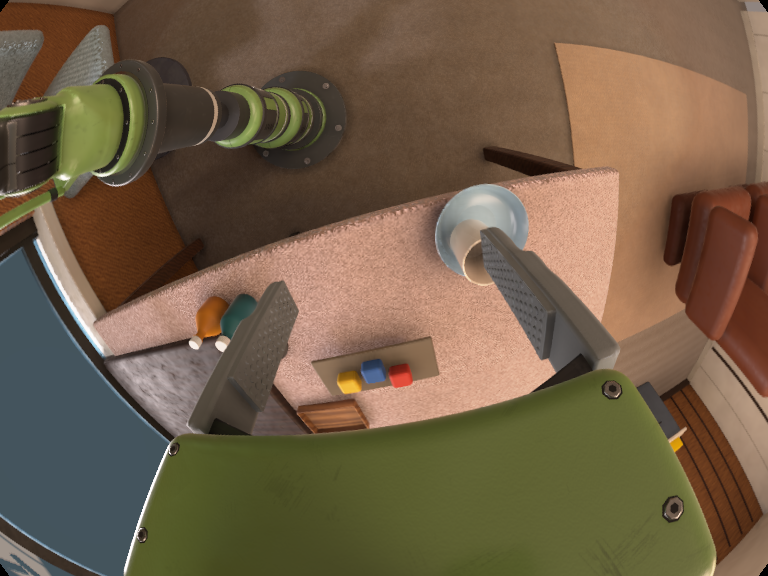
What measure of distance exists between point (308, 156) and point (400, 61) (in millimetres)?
548

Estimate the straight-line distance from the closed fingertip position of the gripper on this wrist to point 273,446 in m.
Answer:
0.108

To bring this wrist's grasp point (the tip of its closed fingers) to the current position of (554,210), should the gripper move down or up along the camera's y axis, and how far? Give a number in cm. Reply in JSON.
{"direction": "up", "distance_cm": 14.6}

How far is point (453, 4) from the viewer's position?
0.729m

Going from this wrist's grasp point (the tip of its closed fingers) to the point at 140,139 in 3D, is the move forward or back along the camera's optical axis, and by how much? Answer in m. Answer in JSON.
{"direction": "forward", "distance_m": 0.066}

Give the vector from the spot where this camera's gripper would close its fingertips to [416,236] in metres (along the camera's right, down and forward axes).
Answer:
(0.060, -0.086, 0.364)

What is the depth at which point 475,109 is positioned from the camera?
3.239 ft

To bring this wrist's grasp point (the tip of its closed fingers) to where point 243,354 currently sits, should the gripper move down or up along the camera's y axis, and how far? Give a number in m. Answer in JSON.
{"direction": "down", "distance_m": 0.033}

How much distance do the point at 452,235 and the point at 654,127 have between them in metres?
1.706

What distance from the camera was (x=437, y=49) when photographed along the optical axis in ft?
2.794

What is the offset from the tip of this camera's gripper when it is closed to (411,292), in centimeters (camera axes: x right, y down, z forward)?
(5.6, 1.7, 42.6)

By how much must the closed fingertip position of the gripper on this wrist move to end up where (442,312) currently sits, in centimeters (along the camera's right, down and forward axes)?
(12.6, 6.0, 45.5)

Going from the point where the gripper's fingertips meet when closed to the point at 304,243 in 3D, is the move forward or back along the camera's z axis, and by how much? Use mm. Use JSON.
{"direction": "forward", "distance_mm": 365}

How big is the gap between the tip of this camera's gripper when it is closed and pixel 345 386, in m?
0.478

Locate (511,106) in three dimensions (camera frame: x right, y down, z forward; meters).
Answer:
(0.550, -0.782, 0.970)

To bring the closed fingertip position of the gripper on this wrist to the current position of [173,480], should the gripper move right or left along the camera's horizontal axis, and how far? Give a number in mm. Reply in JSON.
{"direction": "left", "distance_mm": 46}

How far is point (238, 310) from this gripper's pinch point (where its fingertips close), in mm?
468

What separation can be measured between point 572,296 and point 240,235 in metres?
1.429

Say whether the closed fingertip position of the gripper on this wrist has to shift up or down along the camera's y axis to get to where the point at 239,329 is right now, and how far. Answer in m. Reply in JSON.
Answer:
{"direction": "down", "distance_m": 0.026}

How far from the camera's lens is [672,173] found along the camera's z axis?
1.020m
